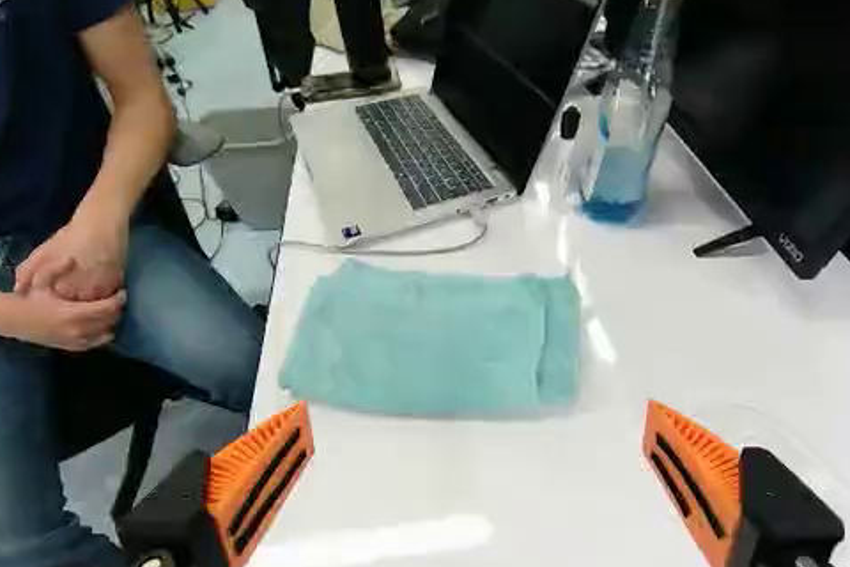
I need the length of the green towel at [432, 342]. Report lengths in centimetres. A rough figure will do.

approx. 24 centimetres

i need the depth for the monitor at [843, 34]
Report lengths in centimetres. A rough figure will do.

approx. 30 centimetres

